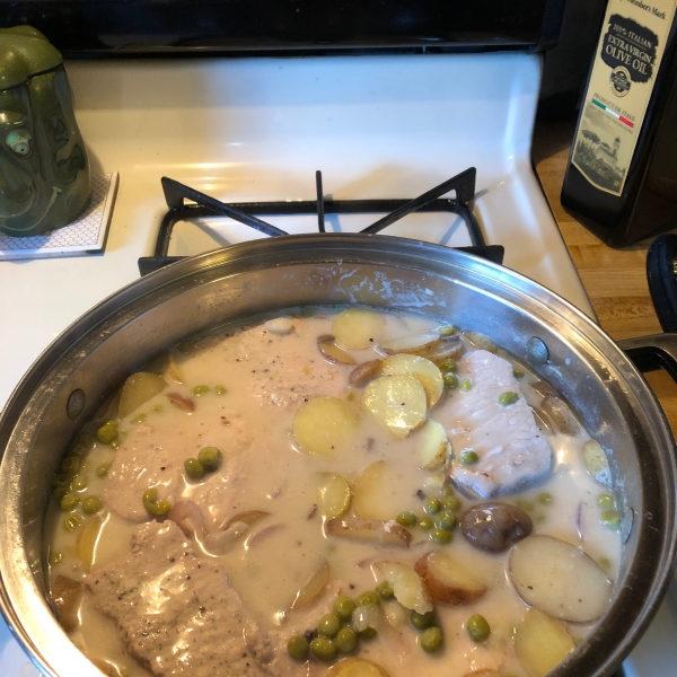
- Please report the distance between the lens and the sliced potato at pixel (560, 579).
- 46.8 centimeters
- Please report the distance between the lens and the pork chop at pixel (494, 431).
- 52.5 centimeters
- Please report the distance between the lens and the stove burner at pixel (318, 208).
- 60.9 centimeters
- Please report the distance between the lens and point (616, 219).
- 63.3 centimeters
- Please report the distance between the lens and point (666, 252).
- 54.8 centimeters
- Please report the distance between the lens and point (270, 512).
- 49.8 centimeters
